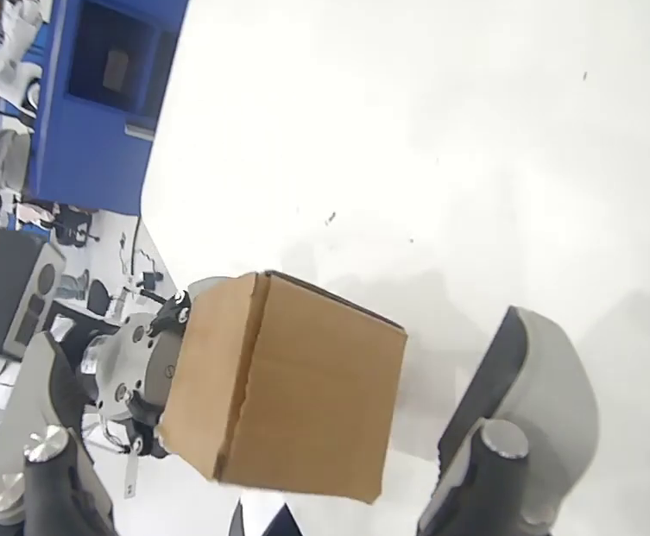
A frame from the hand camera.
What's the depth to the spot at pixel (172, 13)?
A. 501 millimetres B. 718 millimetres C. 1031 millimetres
C. 1031 millimetres
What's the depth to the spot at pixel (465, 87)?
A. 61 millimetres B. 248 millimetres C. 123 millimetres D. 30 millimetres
B. 248 millimetres
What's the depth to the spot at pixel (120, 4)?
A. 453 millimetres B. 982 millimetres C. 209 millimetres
B. 982 millimetres
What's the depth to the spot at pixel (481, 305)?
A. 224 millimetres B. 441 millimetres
A. 224 millimetres
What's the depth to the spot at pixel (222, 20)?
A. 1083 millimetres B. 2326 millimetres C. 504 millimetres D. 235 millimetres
C. 504 millimetres
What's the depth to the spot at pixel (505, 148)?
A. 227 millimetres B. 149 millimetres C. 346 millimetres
A. 227 millimetres
